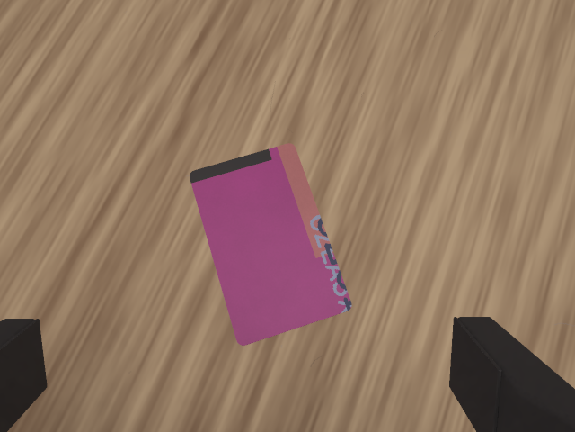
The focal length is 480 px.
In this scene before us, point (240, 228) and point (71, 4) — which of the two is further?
point (71, 4)

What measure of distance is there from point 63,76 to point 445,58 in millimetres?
200

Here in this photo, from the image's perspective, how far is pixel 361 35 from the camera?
0.26 meters

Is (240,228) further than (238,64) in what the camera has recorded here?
No

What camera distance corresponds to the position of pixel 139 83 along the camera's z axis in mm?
244

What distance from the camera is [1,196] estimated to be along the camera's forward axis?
0.734 feet

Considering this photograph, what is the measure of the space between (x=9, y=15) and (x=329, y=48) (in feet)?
0.56

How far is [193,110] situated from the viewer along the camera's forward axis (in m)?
0.24

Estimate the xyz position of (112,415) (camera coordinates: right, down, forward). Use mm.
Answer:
(-74, 84, 199)

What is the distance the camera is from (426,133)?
24.1 centimetres

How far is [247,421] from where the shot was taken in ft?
0.66

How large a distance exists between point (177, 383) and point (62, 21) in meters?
0.20

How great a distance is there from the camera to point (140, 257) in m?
0.22

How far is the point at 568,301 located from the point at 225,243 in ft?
0.52

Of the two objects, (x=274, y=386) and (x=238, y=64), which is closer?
(x=274, y=386)

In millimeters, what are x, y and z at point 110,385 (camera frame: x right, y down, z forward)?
(-75, 72, 202)

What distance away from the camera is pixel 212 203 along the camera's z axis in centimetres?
22.6
